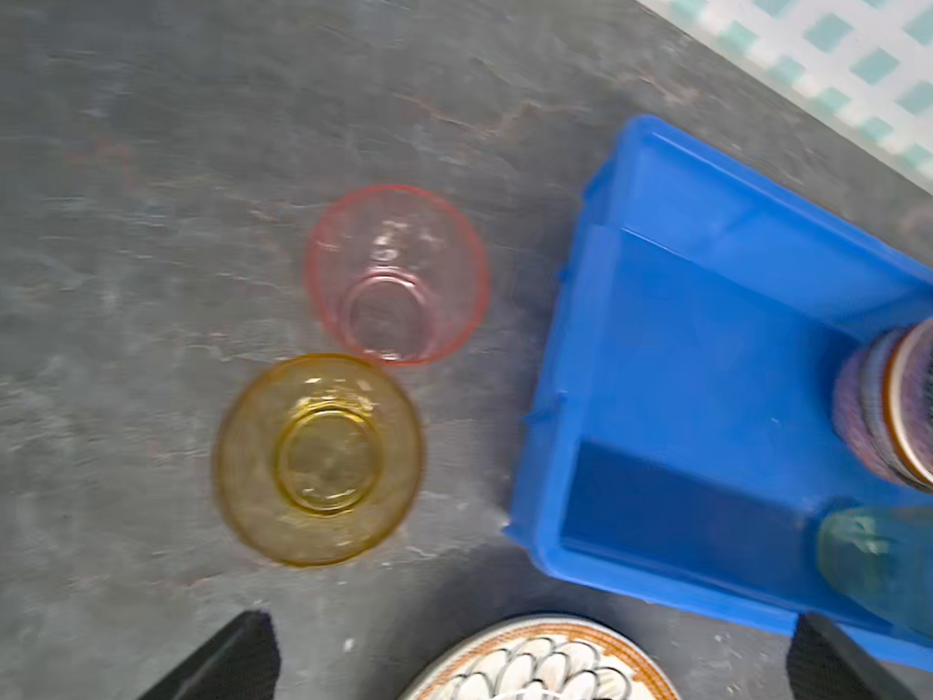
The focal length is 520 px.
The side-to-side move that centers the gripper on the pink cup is 3 inches left.
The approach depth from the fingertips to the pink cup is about 10 inches.
